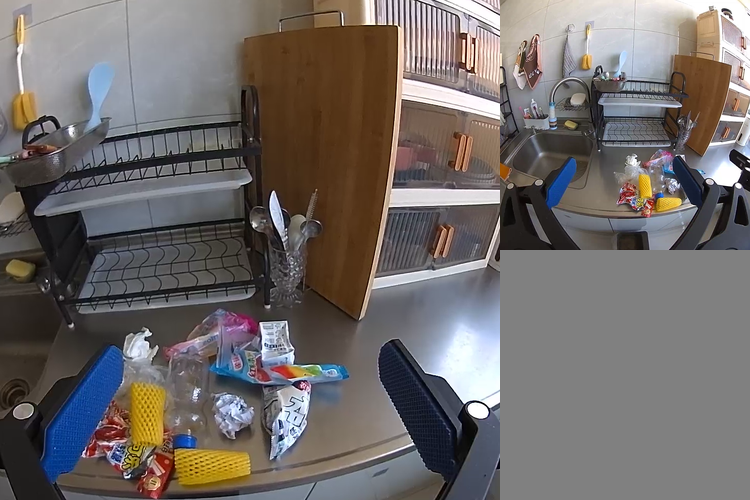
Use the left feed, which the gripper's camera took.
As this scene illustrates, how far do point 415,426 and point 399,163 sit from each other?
1.659ft

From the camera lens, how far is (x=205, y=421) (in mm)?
362

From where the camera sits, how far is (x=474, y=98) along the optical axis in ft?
1.401

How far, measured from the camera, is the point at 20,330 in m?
0.701

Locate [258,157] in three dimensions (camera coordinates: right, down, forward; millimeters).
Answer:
(13, -149, 495)

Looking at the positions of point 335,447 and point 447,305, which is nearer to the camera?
point 335,447

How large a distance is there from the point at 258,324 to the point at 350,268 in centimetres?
19.0

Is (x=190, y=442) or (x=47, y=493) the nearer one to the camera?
(x=47, y=493)

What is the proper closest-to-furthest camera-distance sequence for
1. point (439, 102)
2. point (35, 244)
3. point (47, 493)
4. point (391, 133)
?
point (47, 493), point (391, 133), point (439, 102), point (35, 244)

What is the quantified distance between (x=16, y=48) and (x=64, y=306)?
58.9 centimetres

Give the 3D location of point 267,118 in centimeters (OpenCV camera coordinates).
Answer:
(3.3, -24.9, 56.0)

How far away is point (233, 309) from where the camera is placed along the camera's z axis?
0.578 meters

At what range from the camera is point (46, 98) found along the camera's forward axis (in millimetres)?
529

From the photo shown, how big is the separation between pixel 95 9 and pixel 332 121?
21.42 inches

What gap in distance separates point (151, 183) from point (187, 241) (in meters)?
0.285

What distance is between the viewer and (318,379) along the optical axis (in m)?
0.408

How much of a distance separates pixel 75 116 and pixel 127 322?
1.495 feet

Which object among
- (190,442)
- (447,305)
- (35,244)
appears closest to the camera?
(190,442)

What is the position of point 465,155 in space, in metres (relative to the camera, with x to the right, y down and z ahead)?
(0.409, -0.182, 0.477)

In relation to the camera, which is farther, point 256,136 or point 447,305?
point 447,305

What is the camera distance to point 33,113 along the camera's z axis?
521 millimetres

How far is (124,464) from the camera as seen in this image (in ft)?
0.985

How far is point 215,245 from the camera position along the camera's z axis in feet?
2.349
